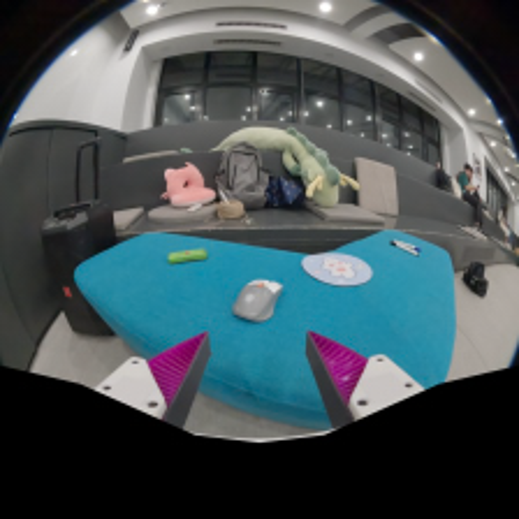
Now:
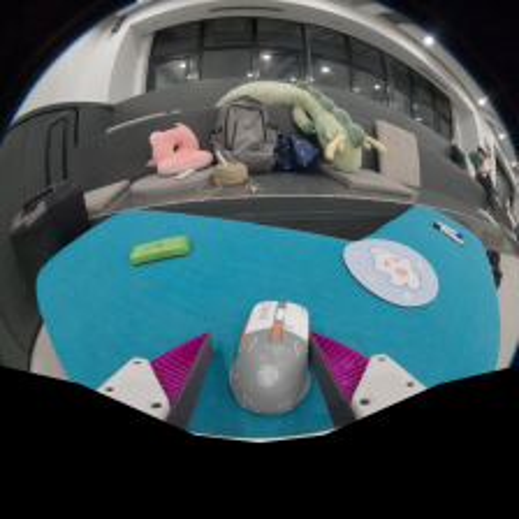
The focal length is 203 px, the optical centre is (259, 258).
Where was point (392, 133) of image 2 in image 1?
[371, 168]
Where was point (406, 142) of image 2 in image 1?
[384, 175]
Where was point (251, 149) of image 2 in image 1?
[247, 190]
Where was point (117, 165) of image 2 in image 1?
[132, 193]
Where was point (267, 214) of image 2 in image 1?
[258, 241]
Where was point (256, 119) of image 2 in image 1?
[251, 163]
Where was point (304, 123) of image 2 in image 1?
[291, 166]
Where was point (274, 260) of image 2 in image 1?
[258, 263]
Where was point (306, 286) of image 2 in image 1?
[275, 274]
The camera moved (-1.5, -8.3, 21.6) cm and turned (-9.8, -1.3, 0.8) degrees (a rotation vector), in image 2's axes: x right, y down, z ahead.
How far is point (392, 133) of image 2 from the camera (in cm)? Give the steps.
Match in image 1: (371, 168)
Lens distortion: too large to triangulate
Depth ≈ 100.1 cm
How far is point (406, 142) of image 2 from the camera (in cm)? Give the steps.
Match in image 1: (384, 175)
Lens distortion: too large to triangulate
Depth ≈ 102.8 cm
